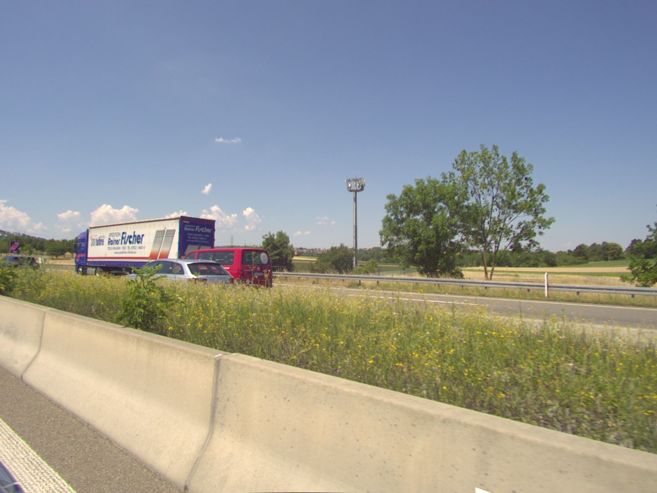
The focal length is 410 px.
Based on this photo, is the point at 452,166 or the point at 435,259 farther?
the point at 435,259

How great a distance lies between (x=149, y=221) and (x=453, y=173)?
19727 millimetres

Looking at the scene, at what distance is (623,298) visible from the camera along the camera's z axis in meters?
18.2

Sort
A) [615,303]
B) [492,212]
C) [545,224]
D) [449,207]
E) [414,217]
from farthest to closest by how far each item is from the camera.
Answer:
1. [414,217]
2. [449,207]
3. [492,212]
4. [545,224]
5. [615,303]

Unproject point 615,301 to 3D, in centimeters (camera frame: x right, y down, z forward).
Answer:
(1217, 228, 1829)

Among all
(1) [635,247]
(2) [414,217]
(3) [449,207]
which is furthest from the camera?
(2) [414,217]

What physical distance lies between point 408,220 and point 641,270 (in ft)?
38.9

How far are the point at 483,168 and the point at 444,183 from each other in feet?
9.70

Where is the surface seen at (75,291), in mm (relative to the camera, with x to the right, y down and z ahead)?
(-4515, 782, 7042)

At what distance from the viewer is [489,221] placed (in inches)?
1057

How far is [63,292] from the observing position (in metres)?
6.90

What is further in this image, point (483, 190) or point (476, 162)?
point (483, 190)

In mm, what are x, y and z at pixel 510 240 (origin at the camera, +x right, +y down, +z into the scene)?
(10308, -347, 24021)

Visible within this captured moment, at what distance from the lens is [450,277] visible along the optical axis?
23425 mm

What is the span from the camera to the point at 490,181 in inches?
948

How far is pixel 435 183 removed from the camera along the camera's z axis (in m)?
26.6

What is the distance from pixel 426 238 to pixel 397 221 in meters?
2.81

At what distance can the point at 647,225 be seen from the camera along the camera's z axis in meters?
20.8

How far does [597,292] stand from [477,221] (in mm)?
8962

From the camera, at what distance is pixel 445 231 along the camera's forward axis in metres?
25.6

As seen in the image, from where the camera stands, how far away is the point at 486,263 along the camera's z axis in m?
25.0

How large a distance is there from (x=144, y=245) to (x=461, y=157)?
21.0 meters

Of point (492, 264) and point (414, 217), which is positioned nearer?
point (492, 264)
